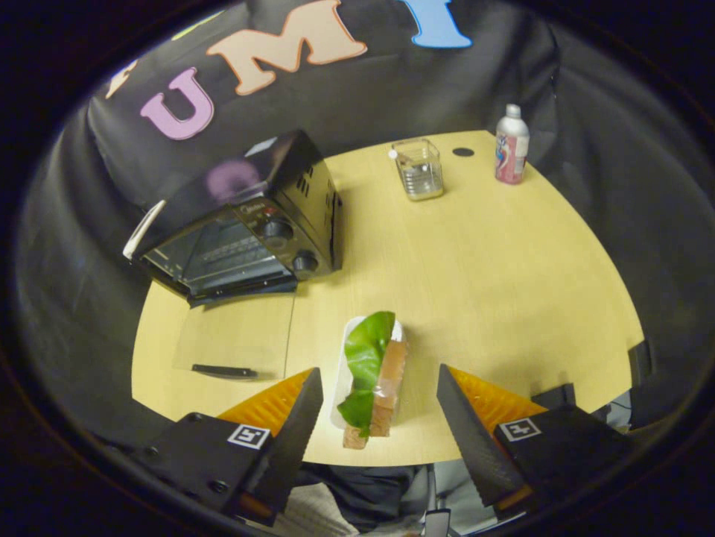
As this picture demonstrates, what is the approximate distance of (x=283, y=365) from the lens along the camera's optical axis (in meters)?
0.34

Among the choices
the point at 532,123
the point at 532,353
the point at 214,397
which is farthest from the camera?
the point at 532,123

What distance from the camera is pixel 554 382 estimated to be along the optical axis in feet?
0.67

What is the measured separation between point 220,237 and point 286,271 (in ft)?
0.78

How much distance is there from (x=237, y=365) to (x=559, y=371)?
1.650ft

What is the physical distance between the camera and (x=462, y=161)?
49.6 cm

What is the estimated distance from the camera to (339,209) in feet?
1.64

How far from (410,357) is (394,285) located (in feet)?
0.41

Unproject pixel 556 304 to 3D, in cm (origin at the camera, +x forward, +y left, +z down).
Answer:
(26.0, -28.3, 5.7)

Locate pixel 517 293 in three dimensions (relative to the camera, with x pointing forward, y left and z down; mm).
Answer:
(292, -226, 39)

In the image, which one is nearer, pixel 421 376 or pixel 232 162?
pixel 421 376

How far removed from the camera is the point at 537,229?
335 mm

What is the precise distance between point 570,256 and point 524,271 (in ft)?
0.35

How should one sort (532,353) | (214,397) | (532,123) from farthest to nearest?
(532,123)
(214,397)
(532,353)

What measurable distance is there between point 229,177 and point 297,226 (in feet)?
0.51

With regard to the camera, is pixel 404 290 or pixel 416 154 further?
pixel 416 154

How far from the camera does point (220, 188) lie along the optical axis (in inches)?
11.66

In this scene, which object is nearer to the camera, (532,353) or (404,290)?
(532,353)

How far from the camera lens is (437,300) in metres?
0.33

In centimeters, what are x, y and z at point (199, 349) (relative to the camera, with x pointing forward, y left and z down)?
(40.7, 33.9, 18.7)

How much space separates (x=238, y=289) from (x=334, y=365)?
0.24 m

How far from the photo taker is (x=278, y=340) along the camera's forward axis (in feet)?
1.20

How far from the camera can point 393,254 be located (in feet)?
1.30
